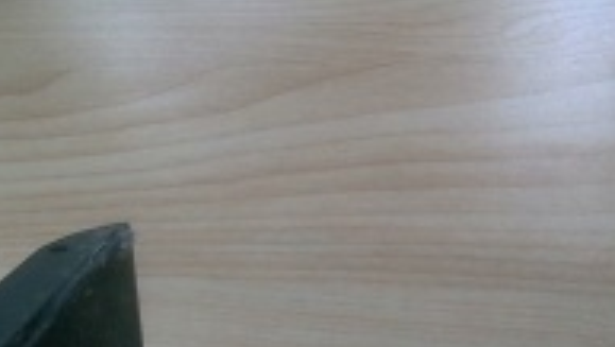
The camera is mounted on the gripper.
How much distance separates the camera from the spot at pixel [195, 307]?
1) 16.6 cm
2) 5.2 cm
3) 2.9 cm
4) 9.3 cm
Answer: 1)
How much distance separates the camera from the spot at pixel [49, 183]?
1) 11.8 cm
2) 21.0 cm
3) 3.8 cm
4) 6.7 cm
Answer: 2)
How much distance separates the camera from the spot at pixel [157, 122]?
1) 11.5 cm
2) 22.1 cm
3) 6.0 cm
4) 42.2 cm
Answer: 2)
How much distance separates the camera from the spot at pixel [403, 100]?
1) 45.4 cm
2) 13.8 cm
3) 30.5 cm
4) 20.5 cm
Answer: 4)
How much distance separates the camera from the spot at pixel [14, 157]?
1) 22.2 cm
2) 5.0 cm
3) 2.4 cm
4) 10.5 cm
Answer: 1)
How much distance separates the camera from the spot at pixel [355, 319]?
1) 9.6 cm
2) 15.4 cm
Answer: 2)
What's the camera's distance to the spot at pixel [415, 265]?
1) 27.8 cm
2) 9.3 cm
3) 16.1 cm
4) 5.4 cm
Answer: 3)
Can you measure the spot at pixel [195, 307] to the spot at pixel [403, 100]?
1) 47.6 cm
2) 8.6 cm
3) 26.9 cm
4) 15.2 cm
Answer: 2)
